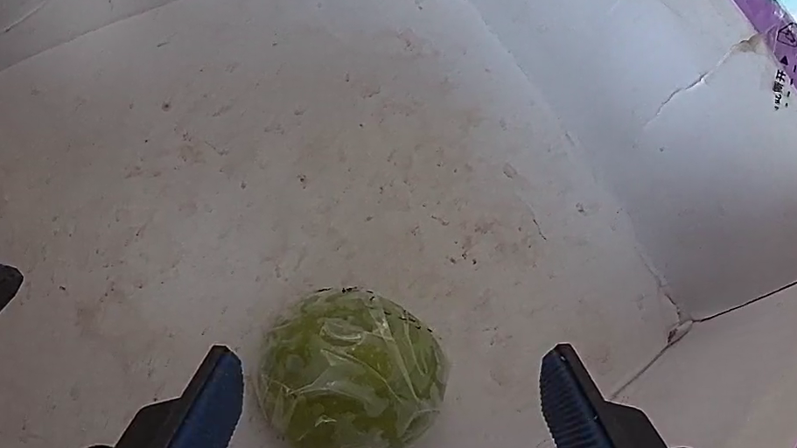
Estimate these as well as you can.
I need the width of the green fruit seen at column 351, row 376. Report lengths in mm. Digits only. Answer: 54
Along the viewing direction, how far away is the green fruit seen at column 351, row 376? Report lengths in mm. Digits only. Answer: 144
